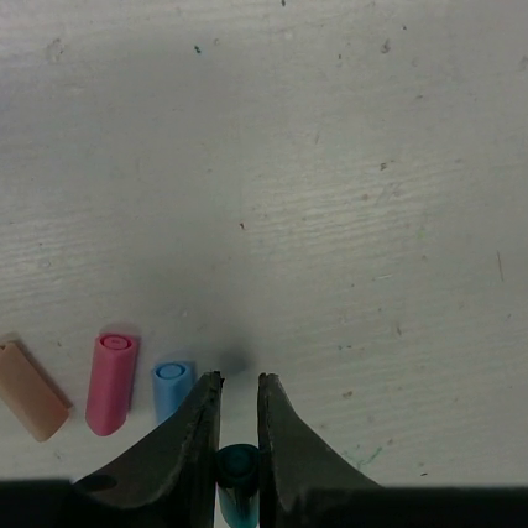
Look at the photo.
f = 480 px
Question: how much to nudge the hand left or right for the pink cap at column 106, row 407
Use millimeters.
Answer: left by 44

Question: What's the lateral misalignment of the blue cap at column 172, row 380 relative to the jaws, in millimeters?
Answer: left by 24

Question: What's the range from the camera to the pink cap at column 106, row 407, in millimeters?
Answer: 150

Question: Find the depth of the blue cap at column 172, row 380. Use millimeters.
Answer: 151

